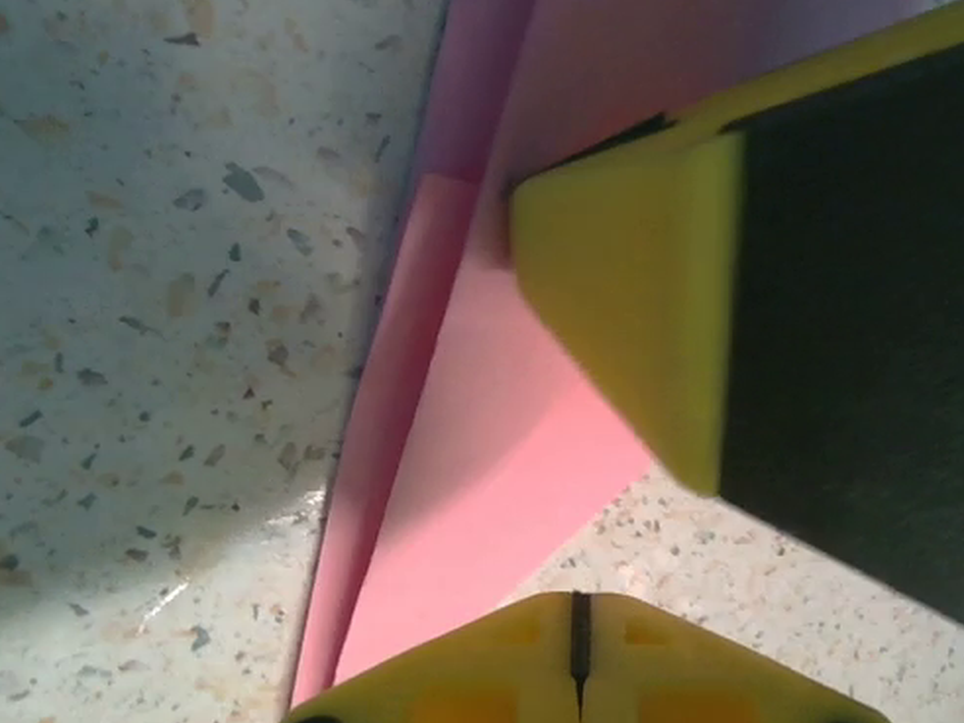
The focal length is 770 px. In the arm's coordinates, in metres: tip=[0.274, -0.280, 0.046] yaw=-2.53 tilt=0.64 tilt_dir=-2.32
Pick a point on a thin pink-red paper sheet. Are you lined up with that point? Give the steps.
Thin pink-red paper sheet: pixel (607, 2)
Spot straight below the gripper: (452, 511)
Offset right in the picture ≈ 0.028 m
Offset up in the picture ≈ 0.073 m
Picture right, in the arm's axes = (cos(yaw), sin(yaw)) = (cos(-2.53), sin(-2.53)) = (-0.819, -0.574)
Picture up, in the arm's axes = (-sin(yaw), cos(yaw)) = (0.574, -0.819)
Move = offset right * picture right + offset up * picture up = 0.028 * (-0.819, -0.574) + 0.073 * (0.574, -0.819) = (0.019, -0.076) m
Goal = tip + move = (0.274, -0.280) + (0.019, -0.076) = (0.293, -0.356) m
Distance to move = sqrt(0.019^2 + (-0.076)^2) = 0.078 m
Lined up (within 0.02 m)? 0.078 >= 0.02, so no
